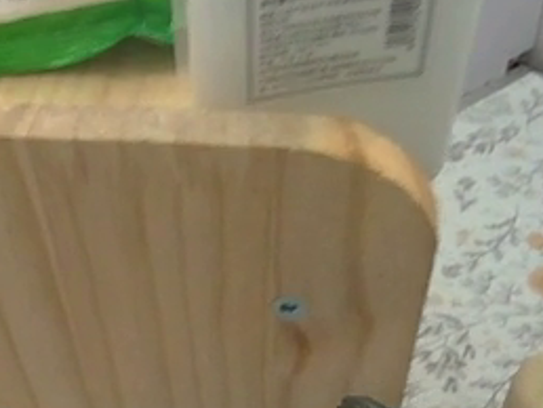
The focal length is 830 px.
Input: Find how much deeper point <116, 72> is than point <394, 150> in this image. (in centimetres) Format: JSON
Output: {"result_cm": 10.2}
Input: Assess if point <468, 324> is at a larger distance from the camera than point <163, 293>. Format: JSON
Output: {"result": true}
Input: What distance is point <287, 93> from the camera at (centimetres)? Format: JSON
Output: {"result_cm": 22.9}
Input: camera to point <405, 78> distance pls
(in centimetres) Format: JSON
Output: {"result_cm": 23.5}
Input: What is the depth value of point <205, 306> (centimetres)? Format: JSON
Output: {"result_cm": 24.3}
